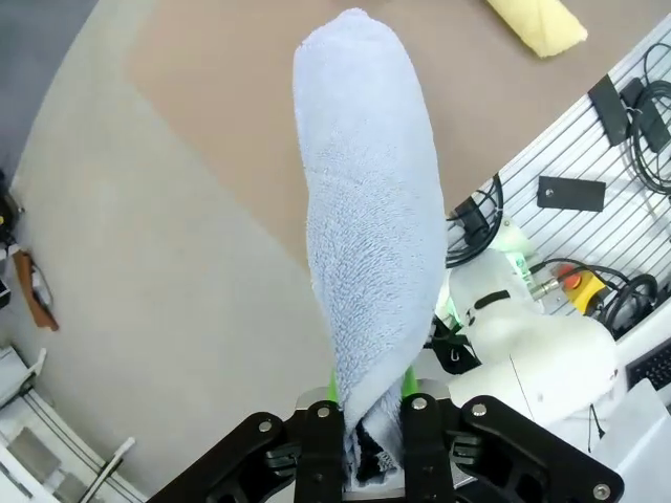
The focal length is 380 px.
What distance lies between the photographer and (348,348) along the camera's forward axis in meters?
0.122

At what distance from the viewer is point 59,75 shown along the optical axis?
4.805ft

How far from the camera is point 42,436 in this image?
7.705 ft

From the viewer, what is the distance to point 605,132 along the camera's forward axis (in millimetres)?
573

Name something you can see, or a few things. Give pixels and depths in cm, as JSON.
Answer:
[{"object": "light blue towel", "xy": [368, 210], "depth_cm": 13.9}]

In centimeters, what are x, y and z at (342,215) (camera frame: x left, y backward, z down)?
(-0.3, -14.2, -1.5)

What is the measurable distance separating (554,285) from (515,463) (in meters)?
0.666

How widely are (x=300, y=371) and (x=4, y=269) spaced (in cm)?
240.5

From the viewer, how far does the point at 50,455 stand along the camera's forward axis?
2.308 metres

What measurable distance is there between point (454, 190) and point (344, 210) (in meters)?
0.441

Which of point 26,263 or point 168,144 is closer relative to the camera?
point 168,144

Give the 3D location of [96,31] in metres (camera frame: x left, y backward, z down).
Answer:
(1.140, -1.347, -1.078)

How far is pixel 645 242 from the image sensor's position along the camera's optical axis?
0.621 m

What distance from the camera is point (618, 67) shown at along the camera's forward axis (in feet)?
1.689

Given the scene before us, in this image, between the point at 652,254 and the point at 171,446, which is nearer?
the point at 652,254

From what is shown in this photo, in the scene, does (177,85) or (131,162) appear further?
(131,162)

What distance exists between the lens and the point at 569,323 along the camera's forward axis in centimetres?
37.0

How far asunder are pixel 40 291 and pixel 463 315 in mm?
2622
